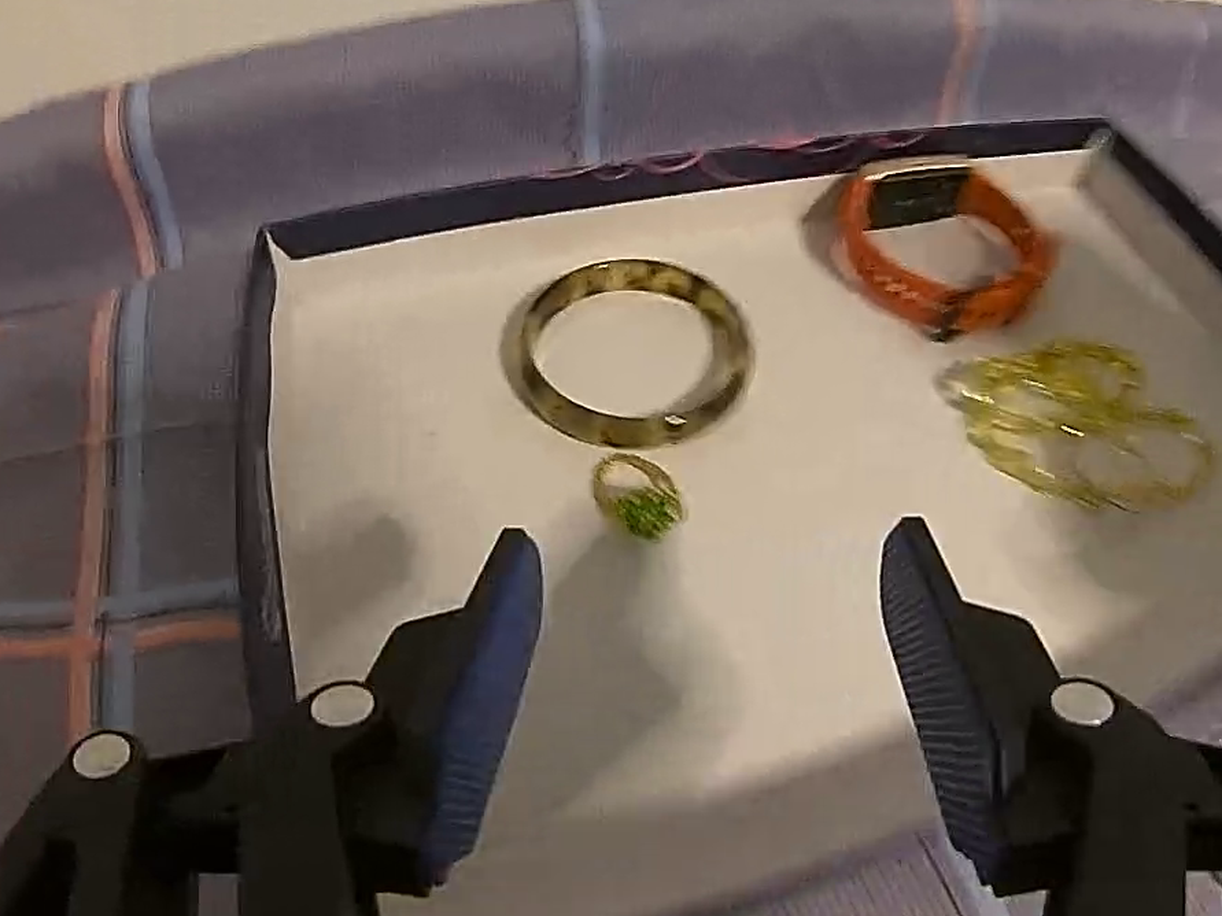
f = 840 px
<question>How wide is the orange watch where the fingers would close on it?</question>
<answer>Around 6.8 centimetres.</answer>
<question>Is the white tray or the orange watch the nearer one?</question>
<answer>The white tray.</answer>
